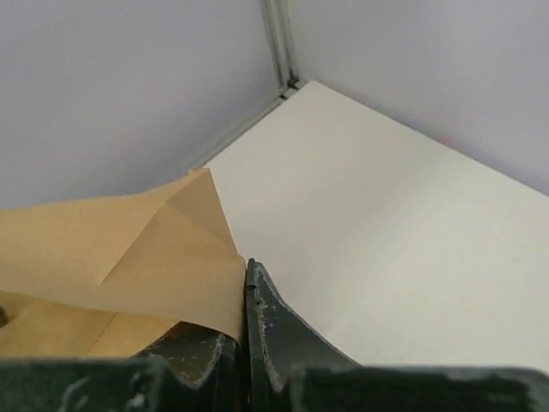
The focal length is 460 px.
> Which object, the spot at (333, 135) or the spot at (433, 268), has more distance to the camera?
The spot at (333, 135).
> What's the camera depth reading for the spot at (280, 349)?
About 8 cm.
> Give me the depth of the spot at (312, 132).
About 72 cm.
> Figure out whether the spot at (80, 31) or the spot at (329, 129) is nearer the camera.
The spot at (80, 31).
> Could you check if the spot at (438, 227) is closer to the camera than 40 cm? Answer yes or no.
No.
